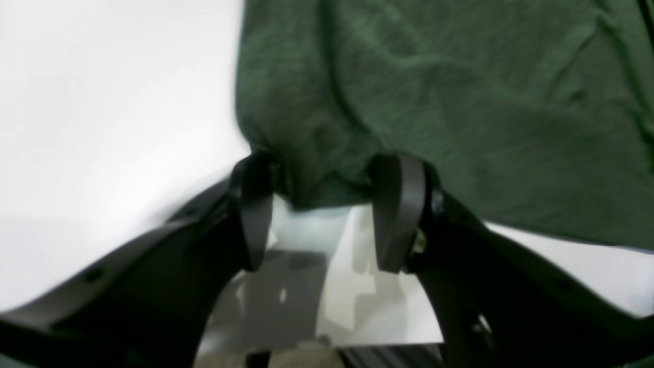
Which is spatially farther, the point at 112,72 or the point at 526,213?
the point at 526,213

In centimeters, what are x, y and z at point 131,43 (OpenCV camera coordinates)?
(-8.3, -6.0, 11.4)

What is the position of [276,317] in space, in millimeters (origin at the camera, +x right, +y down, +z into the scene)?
(-27, 63, 135)

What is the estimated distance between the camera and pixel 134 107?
0.378 ft

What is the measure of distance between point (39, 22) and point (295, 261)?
14.1cm

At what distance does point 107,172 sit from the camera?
11.3 centimetres

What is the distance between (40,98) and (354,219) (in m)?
0.140

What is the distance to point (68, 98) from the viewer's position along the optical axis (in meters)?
0.107

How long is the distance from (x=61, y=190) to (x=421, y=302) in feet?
0.600

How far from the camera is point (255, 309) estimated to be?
13.1 centimetres

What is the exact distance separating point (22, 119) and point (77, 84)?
0.023 meters

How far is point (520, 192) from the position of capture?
0.549 feet

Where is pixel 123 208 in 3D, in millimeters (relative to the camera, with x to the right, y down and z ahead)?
(-88, 9, 116)

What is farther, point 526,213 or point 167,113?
point 526,213

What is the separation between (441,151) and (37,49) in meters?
0.182

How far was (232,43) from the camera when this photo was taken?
0.407 feet

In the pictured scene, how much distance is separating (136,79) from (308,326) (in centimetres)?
13.7

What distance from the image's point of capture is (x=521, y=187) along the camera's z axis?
0.167 metres

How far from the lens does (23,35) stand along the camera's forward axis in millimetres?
101

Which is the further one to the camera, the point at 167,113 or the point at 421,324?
the point at 421,324

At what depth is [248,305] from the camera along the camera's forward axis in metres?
0.130
